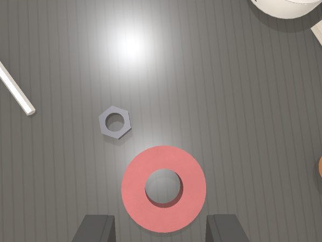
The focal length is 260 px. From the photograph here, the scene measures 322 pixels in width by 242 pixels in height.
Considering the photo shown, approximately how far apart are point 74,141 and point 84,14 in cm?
12.1

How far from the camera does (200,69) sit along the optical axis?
0.810 feet

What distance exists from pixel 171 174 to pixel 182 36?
131 millimetres

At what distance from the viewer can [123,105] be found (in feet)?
0.782

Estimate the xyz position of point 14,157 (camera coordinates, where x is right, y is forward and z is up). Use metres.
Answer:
(-0.129, 0.227, -0.032)

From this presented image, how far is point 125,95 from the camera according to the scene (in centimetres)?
23.9

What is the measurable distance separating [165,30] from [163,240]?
195 mm

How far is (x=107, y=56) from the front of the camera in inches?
9.56

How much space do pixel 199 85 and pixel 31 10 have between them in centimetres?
17.3

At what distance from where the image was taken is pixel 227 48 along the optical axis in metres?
0.251

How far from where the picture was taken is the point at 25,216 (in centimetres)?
22.2

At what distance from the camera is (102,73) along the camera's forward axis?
24.1cm

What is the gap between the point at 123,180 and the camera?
21.2 cm

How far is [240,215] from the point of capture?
0.233 metres

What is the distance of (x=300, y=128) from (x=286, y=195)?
2.55 inches

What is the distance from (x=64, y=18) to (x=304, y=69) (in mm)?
238

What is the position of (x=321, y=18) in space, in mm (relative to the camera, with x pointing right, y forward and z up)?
(164, 261, 104)

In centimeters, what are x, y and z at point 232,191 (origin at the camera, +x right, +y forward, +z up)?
(6.6, 23.5, -6.4)
